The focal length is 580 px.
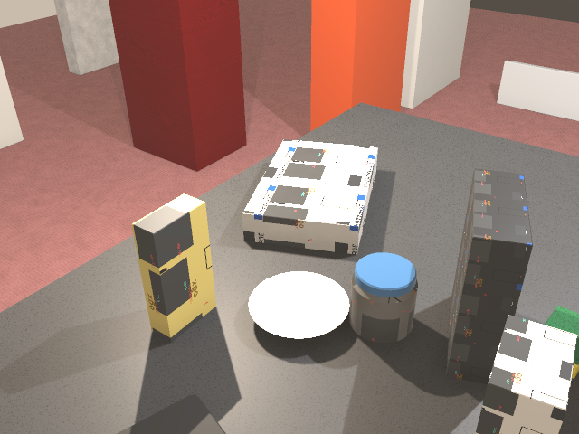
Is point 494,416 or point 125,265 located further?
point 125,265

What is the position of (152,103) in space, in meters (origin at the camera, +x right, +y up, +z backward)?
(-0.594, 0.492, -2.527)

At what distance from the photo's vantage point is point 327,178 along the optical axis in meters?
1.05

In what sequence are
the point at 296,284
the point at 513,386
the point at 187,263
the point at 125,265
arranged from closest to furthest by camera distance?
1. the point at 513,386
2. the point at 187,263
3. the point at 296,284
4. the point at 125,265

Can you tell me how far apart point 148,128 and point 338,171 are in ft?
5.72

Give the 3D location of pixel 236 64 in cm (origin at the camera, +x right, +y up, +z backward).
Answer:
(-22.9, 66.1, -253.0)

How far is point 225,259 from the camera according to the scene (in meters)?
0.94

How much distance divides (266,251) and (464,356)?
0.37 metres

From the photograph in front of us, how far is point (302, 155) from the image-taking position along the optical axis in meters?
1.12

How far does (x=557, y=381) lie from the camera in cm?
49.3

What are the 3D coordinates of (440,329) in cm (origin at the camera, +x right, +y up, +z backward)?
(20.6, -15.4, -79.7)

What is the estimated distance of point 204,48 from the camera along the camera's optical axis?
2343 mm

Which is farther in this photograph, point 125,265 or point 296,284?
point 125,265

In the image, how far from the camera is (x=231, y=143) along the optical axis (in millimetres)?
2671

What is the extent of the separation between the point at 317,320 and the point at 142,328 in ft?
0.80

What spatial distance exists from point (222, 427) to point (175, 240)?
0.23 m

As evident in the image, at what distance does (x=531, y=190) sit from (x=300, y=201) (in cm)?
46.2

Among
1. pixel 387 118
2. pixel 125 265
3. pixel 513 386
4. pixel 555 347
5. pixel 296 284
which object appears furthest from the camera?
pixel 387 118

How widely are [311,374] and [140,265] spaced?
10.06 inches

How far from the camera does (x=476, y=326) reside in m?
0.67

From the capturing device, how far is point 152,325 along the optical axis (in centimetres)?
79.1

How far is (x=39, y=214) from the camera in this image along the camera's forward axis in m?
2.27
